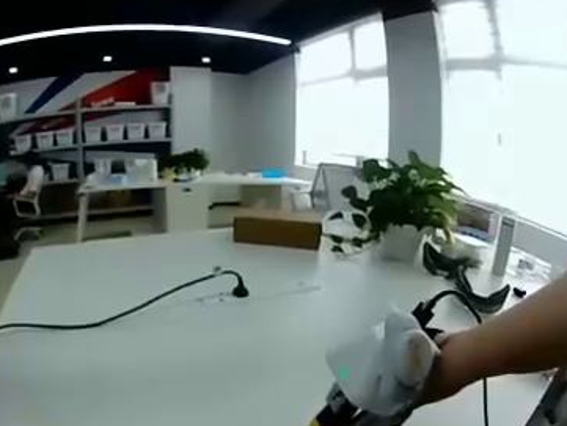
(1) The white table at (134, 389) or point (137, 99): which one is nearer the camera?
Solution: white table at (134, 389)
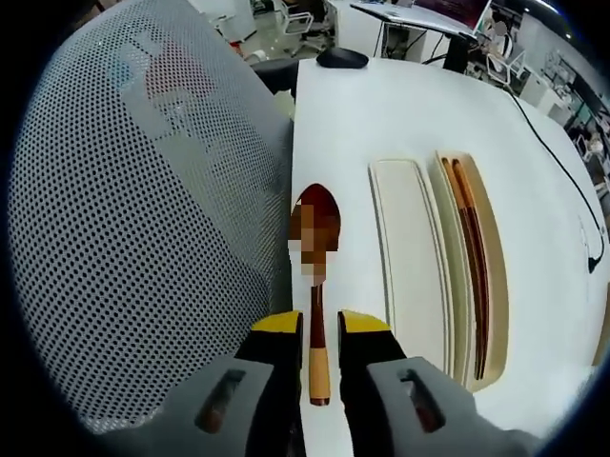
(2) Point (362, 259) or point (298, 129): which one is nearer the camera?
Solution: point (362, 259)
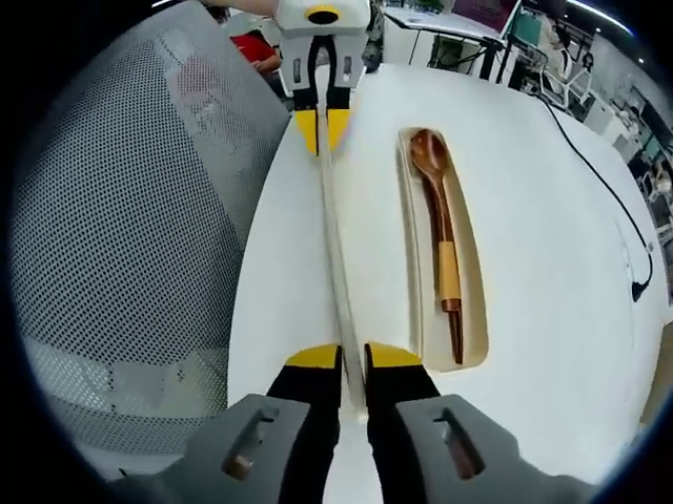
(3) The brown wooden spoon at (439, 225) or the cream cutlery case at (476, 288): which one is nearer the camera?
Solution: cream cutlery case
